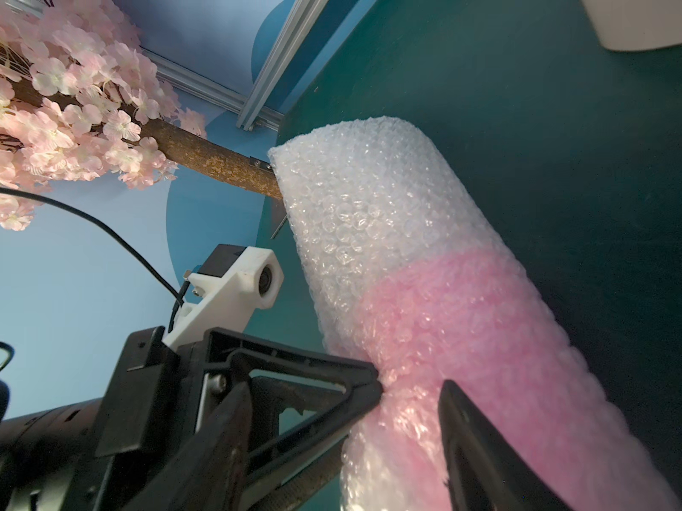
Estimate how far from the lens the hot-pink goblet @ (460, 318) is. Roughly 11.6 centimetres from the viewpoint.
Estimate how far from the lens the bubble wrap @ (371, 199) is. Roughly 15.7 centimetres from the viewpoint.
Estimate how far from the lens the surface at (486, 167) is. Roughly 19.3 centimetres from the viewpoint.
